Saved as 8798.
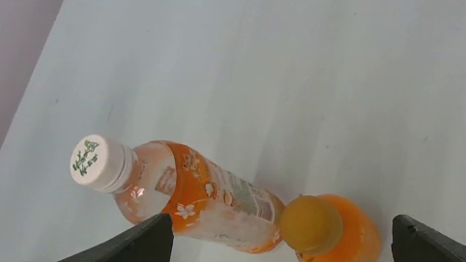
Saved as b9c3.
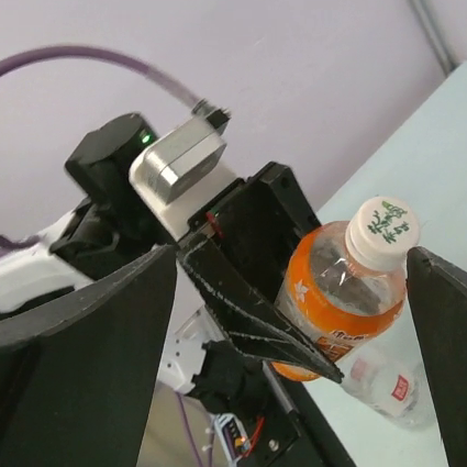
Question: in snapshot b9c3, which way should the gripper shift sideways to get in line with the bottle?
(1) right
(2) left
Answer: 1

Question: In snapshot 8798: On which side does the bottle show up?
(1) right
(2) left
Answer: 1

